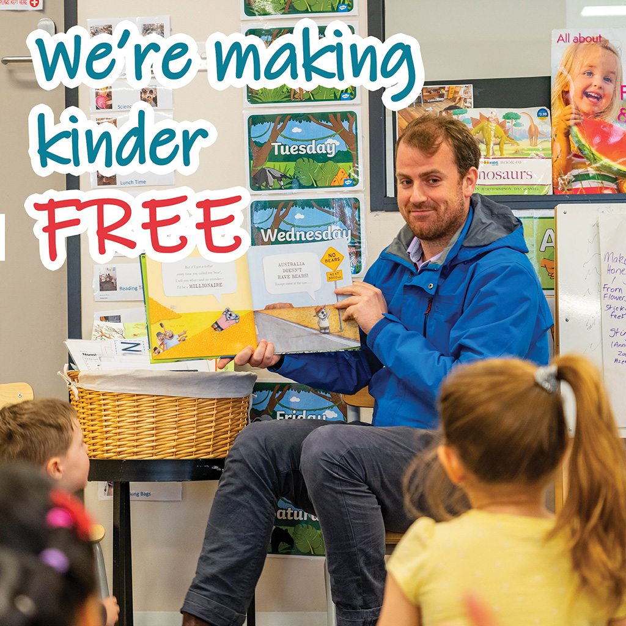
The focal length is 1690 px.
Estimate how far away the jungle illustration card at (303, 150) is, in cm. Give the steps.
Edges: (247, 150), (357, 150)
Actual size ≈ 28.0 cm
Apparent size = 357 − 247 = 110 px
Depth = focal length × actual size / apparent size = 1690 × 28.0 / 110 = 430.2 cm
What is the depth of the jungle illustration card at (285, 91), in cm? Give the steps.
Edges: (246, 89), (356, 89)
Actual size ≈ 28.1 cm
Apparent size = 356 − 246 = 110 px
Depth = focal length × actual size / apparent size = 1690 × 28.1 / 110 = 431.7 cm
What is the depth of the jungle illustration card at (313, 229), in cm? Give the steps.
Edges: (250, 237), (362, 237)
Actual size ≈ 28.5 cm
Apparent size = 362 − 250 = 112 px
Depth = focal length × actual size / apparent size = 1690 × 28.5 / 112 = 430.0 cm
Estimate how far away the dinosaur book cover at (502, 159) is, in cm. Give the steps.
Edges: (452, 115), (550, 115)
Actual size ≈ 24.7 cm
Apparent size = 550 − 452 = 98 px
Depth = focal length × actual size / apparent size = 1690 × 24.7 / 98 = 425.9 cm
